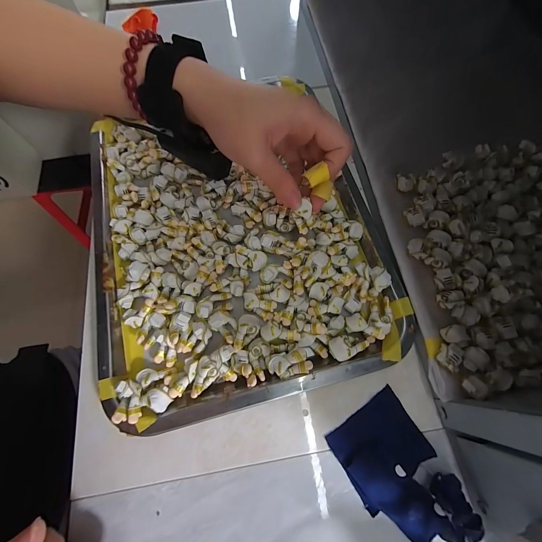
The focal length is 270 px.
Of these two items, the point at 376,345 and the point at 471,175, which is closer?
the point at 376,345

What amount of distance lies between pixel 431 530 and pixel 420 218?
236 millimetres

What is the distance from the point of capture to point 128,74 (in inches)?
7.28

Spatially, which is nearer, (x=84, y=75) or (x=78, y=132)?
(x=84, y=75)

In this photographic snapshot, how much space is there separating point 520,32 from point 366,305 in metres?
0.427

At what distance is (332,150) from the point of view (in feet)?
0.639

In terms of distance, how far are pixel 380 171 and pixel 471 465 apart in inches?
10.01

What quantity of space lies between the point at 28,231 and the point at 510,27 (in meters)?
1.580

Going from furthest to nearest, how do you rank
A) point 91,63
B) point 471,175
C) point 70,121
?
point 70,121
point 471,175
point 91,63

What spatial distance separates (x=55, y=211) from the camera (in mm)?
737

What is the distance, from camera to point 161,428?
201 millimetres

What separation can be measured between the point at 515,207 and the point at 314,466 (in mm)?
287

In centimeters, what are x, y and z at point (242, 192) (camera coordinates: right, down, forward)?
(-2.9, -8.1, 27.5)

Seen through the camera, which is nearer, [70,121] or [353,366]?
[353,366]

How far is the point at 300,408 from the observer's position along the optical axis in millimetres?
220

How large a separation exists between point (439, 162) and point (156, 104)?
0.275 m

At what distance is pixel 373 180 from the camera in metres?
0.272

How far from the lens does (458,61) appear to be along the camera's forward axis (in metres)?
0.329

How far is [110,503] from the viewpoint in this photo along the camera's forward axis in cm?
19.9

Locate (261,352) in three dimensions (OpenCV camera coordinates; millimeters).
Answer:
(-8, 67, 221)

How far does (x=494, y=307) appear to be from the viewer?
0.219 meters

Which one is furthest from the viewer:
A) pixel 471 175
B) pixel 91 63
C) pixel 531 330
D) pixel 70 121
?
pixel 70 121

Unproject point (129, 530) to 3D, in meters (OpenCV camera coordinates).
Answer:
(-0.101, 0.186, 0.192)
